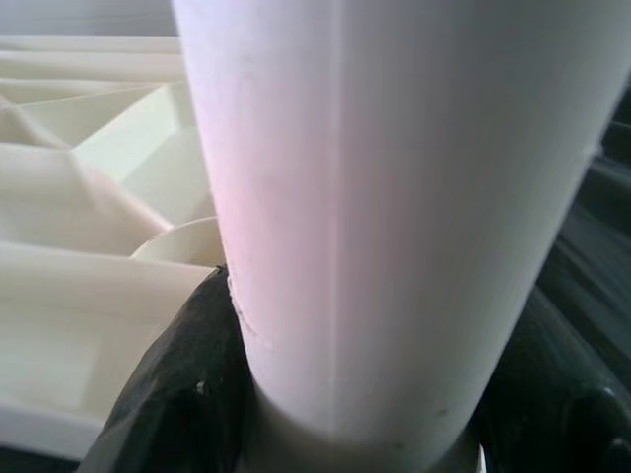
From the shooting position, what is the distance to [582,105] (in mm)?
48

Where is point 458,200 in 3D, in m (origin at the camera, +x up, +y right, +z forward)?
(0.004, 0.017, 0.048)

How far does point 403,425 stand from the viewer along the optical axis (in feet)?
0.181

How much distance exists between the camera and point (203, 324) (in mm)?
63

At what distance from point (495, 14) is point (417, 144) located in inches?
0.57

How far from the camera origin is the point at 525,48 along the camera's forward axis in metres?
0.042

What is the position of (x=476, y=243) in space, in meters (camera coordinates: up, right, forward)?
(-0.002, 0.021, 0.052)

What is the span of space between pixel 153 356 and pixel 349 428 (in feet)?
0.104

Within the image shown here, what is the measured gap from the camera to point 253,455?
0.221 feet

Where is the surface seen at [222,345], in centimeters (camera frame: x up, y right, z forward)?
(-1.7, -1.4, 6.0)

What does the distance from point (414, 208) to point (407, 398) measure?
26 mm

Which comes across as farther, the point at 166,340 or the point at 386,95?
the point at 166,340

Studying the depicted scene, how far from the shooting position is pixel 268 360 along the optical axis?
5.8 centimetres

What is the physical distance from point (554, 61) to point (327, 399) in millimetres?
50

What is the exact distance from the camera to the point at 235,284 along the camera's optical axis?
0.195ft

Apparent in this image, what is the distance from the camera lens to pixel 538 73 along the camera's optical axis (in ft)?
0.143

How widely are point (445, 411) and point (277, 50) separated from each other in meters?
0.052

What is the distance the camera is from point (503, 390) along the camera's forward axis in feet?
0.190

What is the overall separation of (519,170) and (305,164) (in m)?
0.026
